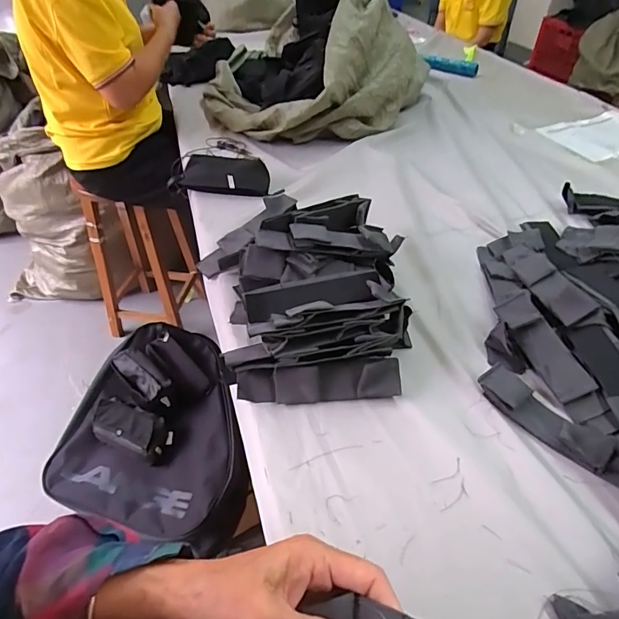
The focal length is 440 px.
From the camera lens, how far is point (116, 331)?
159.0 cm

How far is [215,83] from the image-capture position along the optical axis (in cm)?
130.4

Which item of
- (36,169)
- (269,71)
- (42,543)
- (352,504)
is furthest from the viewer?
(36,169)

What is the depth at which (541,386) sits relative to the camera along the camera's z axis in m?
0.548

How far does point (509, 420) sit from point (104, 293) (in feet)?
4.695

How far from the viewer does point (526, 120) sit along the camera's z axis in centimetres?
133.4

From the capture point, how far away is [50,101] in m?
1.045

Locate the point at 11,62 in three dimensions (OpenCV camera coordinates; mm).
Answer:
(-1343, -1110, 2003)

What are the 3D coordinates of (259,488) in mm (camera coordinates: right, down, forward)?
(-52, 186, 463)

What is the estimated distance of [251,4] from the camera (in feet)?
6.362

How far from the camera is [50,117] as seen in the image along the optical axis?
1078 mm

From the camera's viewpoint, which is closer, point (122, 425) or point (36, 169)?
point (122, 425)

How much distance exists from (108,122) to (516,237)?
94.3 cm

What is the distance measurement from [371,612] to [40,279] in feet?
6.230

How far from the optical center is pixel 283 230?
24.85 inches

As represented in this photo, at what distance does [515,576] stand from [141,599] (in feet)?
1.066

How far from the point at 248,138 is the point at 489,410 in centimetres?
86.9

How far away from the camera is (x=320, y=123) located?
1047 millimetres

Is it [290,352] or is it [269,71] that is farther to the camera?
[269,71]

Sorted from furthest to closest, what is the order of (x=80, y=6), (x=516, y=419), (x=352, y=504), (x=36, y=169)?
(x=36, y=169), (x=80, y=6), (x=516, y=419), (x=352, y=504)

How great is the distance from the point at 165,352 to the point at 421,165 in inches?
28.17

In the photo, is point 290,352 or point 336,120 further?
point 336,120

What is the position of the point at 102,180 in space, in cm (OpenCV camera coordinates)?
(-53.1, -33.0, 114.2)
